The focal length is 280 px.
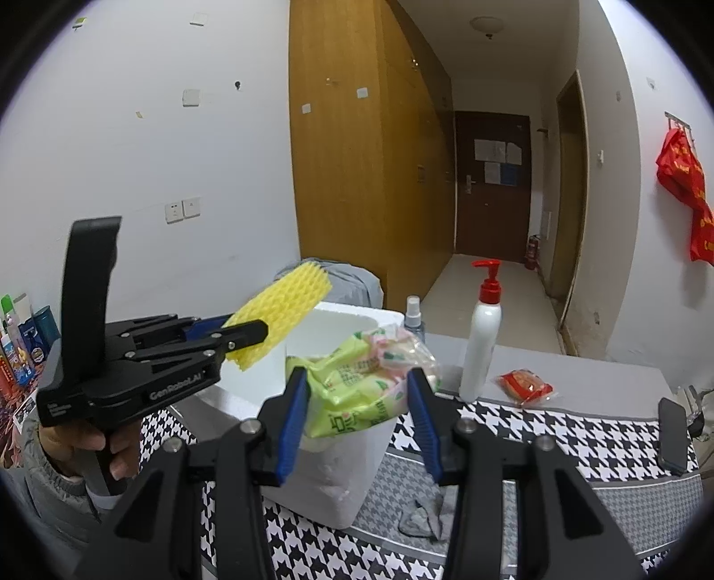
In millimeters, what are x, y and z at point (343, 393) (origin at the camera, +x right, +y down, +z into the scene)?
(-6, 39, 114)

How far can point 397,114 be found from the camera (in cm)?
130.3

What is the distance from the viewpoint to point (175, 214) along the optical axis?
92.0cm

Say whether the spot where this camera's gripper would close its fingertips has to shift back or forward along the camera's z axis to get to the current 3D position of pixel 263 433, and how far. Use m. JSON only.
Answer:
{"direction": "back", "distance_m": 0.055}

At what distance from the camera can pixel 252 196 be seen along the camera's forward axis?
4.199ft

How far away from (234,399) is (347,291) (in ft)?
3.866

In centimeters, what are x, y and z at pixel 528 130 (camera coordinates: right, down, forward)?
(221.2, -224.8, 248.9)

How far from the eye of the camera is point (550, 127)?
1986 millimetres

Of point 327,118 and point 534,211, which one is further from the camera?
point 534,211

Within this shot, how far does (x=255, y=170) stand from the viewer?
1252 millimetres

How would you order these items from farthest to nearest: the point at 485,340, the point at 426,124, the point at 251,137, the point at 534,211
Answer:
1. the point at 534,211
2. the point at 426,124
3. the point at 251,137
4. the point at 485,340

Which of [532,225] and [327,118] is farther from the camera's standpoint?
[532,225]

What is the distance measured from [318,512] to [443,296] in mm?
2441

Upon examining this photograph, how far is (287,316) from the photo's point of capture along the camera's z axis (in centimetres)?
22.1

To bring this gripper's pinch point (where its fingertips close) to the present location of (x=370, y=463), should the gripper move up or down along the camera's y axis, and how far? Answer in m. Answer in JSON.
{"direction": "down", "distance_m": 0.110}

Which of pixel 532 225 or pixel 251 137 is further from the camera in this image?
pixel 532 225

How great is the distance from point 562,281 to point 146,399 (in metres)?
3.014

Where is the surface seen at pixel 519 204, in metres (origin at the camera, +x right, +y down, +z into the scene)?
(2.140, -1.318, 3.000)

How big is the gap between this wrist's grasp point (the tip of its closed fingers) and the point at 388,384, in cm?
1.8

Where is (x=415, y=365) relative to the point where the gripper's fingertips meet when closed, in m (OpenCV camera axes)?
(0.026, -0.008, -0.006)

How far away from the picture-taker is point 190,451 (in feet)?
0.216

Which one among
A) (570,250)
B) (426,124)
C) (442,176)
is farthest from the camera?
(442,176)

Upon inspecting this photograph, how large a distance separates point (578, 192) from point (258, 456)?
2.883 m

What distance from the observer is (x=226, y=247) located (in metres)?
1.210

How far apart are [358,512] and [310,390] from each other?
208 mm

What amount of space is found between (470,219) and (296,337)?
3.699 metres

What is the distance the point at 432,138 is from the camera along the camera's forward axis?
6.734 ft
